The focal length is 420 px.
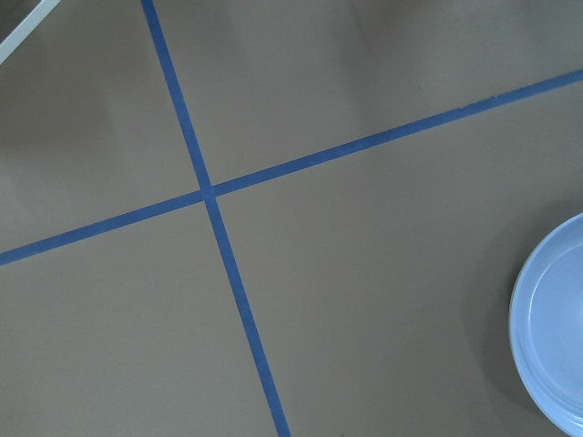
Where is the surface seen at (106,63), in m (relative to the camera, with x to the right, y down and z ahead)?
(-0.160, -0.136, 0.365)

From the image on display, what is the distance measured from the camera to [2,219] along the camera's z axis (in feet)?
1.15

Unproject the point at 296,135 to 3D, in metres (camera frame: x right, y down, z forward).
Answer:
(0.004, -0.075, 0.368)

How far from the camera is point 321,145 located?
0.37 meters

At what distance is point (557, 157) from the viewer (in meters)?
0.38

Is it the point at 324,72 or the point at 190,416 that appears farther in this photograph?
the point at 324,72

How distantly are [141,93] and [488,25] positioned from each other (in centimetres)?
31.4

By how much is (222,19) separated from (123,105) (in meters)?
0.11

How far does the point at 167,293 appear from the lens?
13.91 inches

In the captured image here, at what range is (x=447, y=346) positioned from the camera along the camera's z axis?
36.1cm

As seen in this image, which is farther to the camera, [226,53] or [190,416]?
[226,53]

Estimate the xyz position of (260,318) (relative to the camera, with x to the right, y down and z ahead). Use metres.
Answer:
(-0.026, 0.082, 0.355)

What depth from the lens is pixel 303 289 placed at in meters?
0.36

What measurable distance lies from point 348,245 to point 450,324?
110mm

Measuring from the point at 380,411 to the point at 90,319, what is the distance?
0.25m

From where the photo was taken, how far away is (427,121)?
0.37 metres

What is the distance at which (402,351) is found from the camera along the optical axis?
0.36 metres

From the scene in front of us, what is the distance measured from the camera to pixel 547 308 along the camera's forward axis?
36.2cm

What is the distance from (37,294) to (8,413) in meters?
0.10

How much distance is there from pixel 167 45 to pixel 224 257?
191mm
